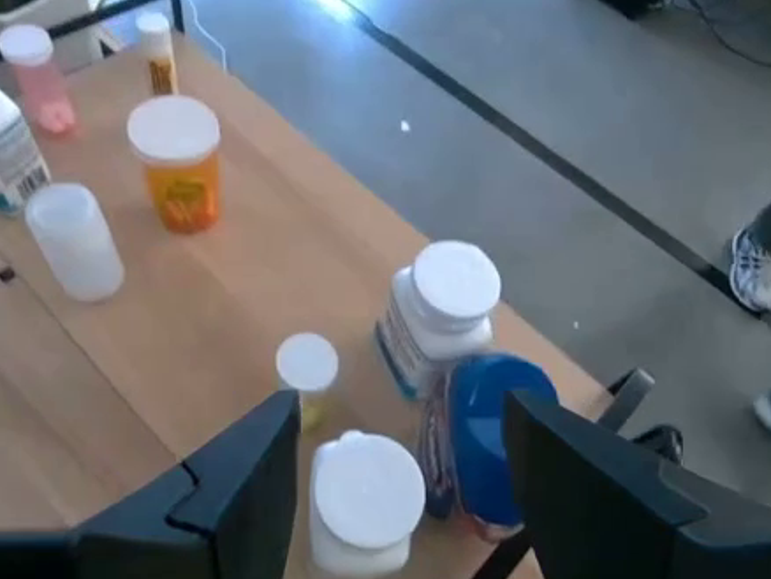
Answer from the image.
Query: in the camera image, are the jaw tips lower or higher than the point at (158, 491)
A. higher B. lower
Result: A. higher
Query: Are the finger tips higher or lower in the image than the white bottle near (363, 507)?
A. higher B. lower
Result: A. higher
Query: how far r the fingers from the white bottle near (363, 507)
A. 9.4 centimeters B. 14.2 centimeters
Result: A. 9.4 centimeters
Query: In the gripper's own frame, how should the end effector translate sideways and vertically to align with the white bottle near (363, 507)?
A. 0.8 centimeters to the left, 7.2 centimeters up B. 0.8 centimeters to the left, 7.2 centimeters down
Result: B. 0.8 centimeters to the left, 7.2 centimeters down
